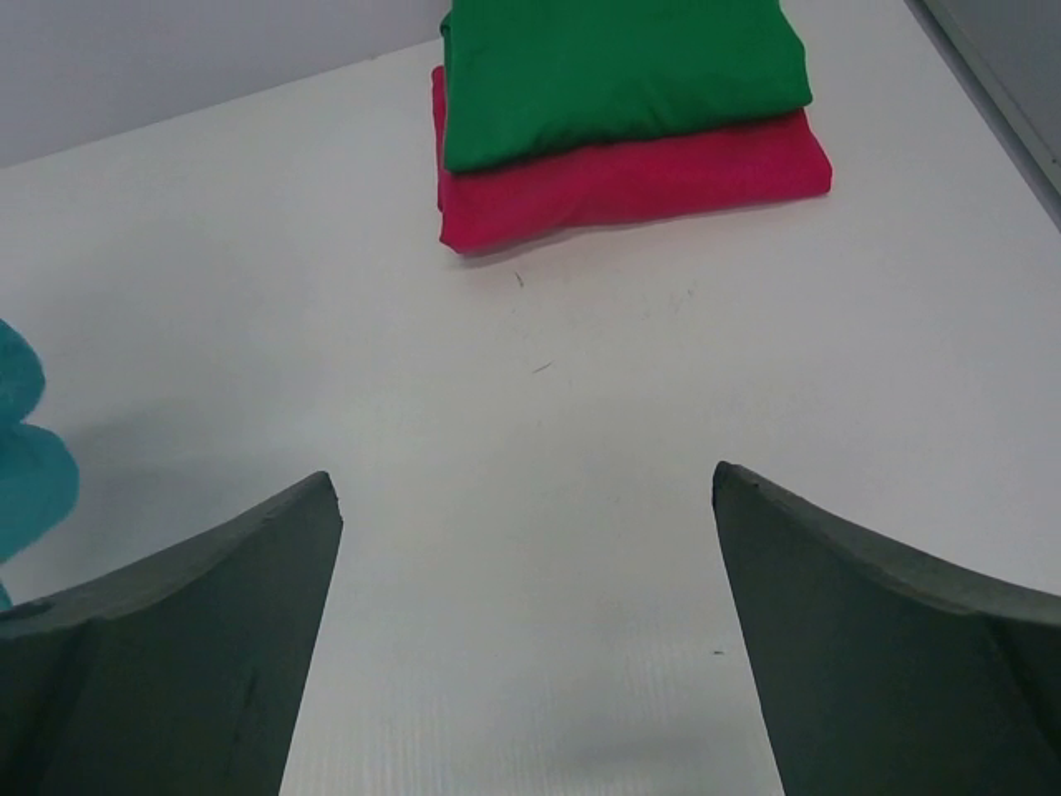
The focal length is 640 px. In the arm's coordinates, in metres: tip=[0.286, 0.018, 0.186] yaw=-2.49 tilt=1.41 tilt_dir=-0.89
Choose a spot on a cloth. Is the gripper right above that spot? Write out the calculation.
Cloth: pixel (551, 75)
Where the gripper would land: (621, 628)
Error right in the image ≈ -0.011 m
Error up in the image ≈ 0.323 m
Image right, in the arm's axes = (cos(yaw), sin(yaw)) = (cos(-2.49), sin(-2.49)) = (-0.795, -0.606)
Image up, in the arm's axes = (-sin(yaw), cos(yaw)) = (0.606, -0.795)
Move = error right × image right + error up × image up = -0.011 × (-0.795, -0.606) + 0.323 × (0.606, -0.795) = (0.204, -0.250) m
New position = tip + move = (0.286, 0.018) + (0.204, -0.250) = (0.490, -0.232) m
Distance to move = √(0.204² + (-0.250)²) = 0.323 m
Lined up (within 0.02 m)? 0.323 ≥ 0.02, so no
